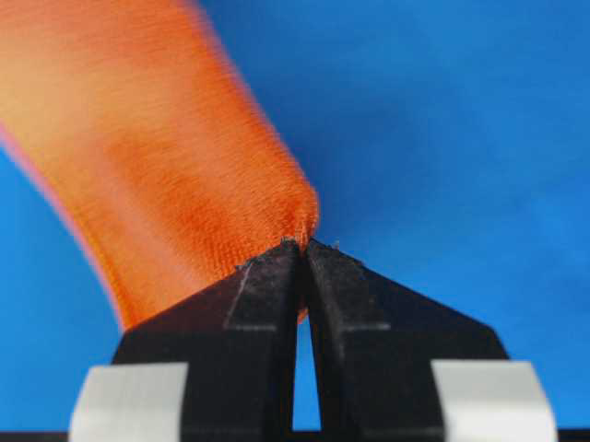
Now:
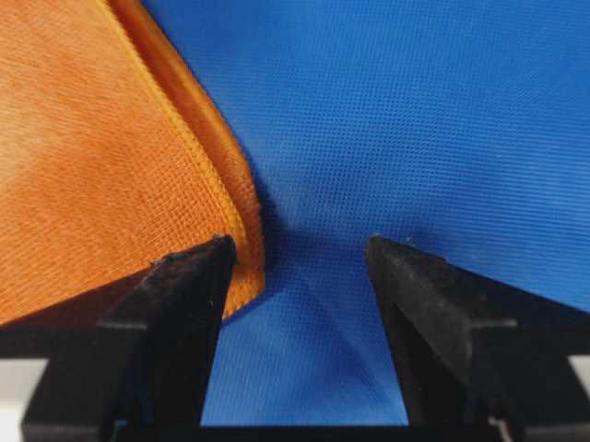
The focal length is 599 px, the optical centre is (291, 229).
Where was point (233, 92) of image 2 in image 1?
out of view
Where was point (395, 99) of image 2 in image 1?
out of view
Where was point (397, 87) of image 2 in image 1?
out of view
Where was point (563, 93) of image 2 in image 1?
out of view
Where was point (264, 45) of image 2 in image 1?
out of view
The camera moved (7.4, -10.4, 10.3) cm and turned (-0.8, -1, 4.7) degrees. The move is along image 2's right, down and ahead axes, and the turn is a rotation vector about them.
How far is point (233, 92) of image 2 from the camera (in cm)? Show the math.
In image 1: out of view, so can't triangulate
Depth: about 20.5 cm
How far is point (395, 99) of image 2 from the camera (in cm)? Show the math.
In image 1: out of view, so can't triangulate
Depth: about 20.3 cm
